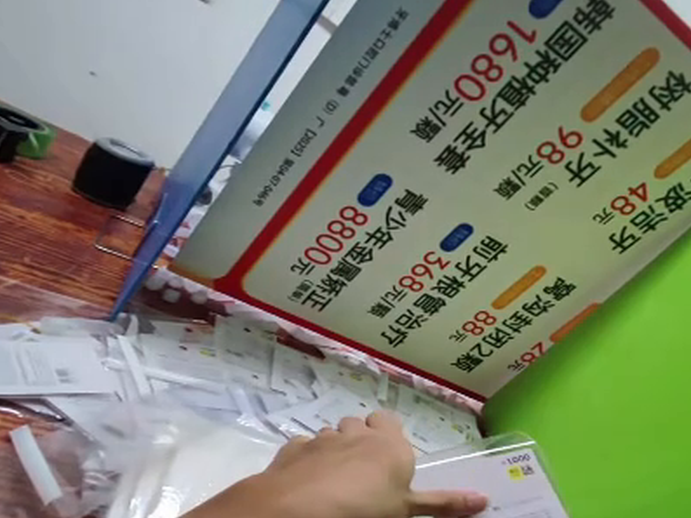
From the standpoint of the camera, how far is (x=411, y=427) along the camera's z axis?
636 millimetres

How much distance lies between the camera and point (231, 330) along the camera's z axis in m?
0.699

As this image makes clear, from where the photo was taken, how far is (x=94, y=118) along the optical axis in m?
1.917

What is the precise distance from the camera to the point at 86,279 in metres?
0.668

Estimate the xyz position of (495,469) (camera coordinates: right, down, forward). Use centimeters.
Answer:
(9.5, 17.5, 31.4)

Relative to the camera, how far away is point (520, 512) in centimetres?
29.1

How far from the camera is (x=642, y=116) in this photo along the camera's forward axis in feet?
2.122

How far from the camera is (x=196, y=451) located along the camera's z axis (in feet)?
1.133

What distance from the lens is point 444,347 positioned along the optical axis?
0.800 m

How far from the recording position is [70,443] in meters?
0.388

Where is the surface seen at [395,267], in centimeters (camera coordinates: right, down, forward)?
(6.6, 1.7, 74.3)

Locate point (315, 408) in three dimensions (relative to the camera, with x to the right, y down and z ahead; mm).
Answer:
(-34, 212, 572)
